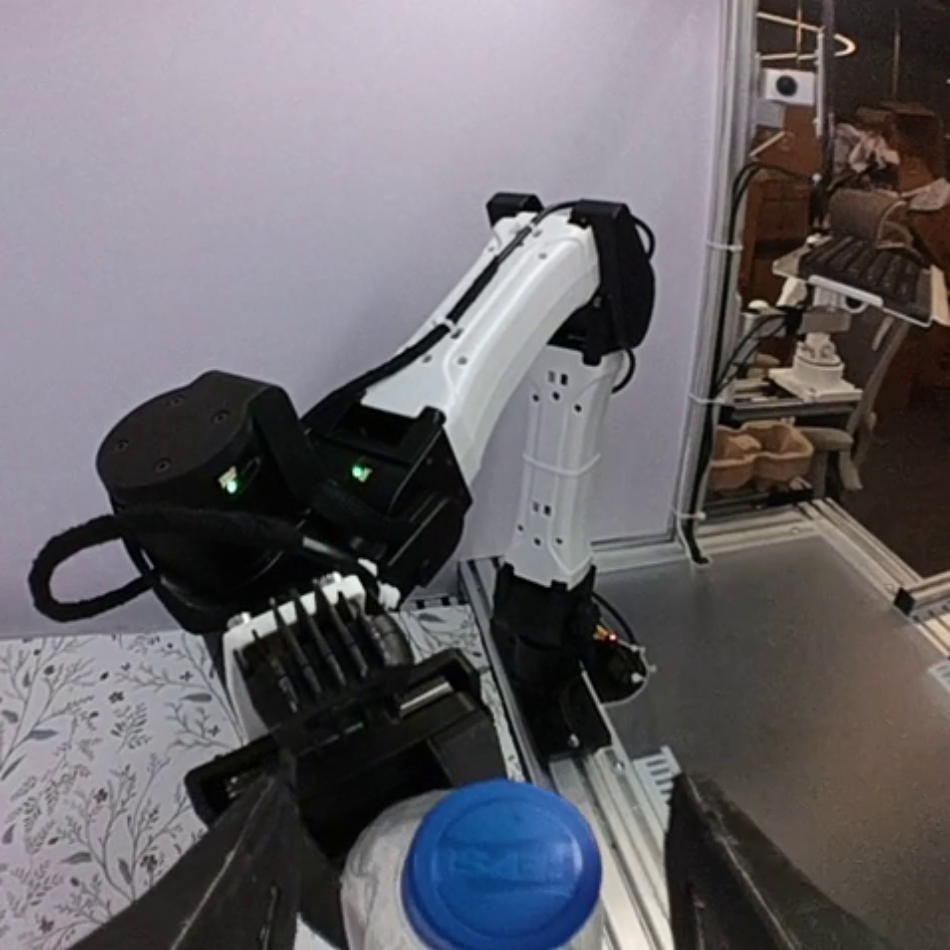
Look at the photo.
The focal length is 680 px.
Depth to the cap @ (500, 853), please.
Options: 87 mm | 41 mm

87 mm

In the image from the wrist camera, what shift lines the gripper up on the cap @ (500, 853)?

3 mm right / 1 mm down

